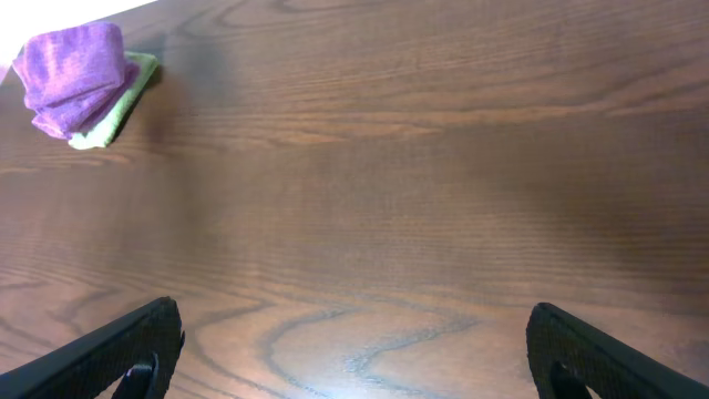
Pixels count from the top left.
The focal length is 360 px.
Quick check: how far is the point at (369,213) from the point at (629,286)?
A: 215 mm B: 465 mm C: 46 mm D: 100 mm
A
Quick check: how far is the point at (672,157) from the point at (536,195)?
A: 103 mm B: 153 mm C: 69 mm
A
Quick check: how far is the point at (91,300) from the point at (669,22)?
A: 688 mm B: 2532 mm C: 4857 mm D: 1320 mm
A
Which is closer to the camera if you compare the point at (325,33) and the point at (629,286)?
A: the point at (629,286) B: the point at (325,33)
A
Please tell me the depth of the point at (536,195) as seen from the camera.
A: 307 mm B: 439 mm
A
